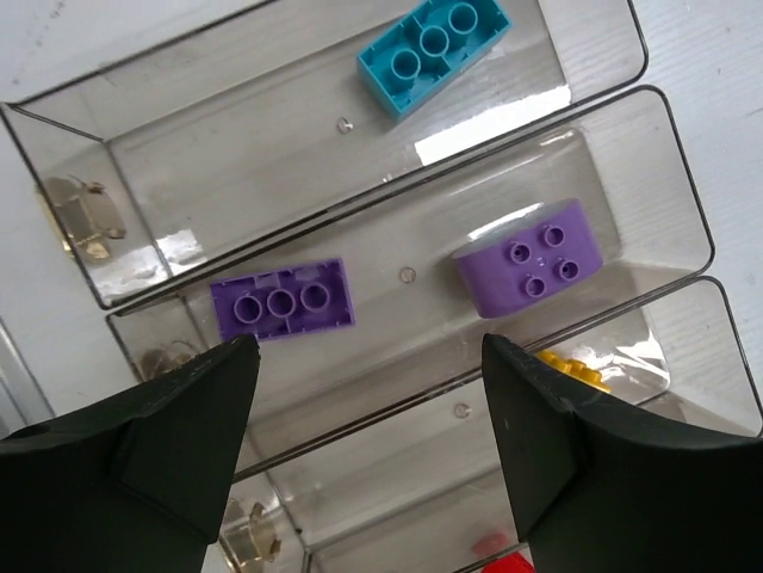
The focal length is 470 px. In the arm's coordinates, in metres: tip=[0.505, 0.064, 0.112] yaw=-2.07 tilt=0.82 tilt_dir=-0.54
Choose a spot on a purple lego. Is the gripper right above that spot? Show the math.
Purple lego: at (290, 301)
Where the gripper would land: (366, 313)
Error right in the picture ≈ -0.035 m
Error up in the picture ≈ 0.010 m
Picture right, in the arm's axes = (cos(yaw), sin(yaw)) = (cos(-2.07), sin(-2.07)) = (-0.479, -0.878)
Picture up, in the arm's axes = (-sin(yaw), cos(yaw)) = (0.878, -0.479)
Move = error right * picture right + error up * picture up = -0.035 * (-0.479, -0.878) + 0.010 * (0.878, -0.479) = (0.026, 0.026) m
New position = tip + move = (0.505, 0.064) + (0.026, 0.026) = (0.531, 0.090) m
Length of the move = sqrt(0.026^2 + 0.026^2) = 0.037 m
Lined up (within 0.02 m)? 0.037 >= 0.02, so no
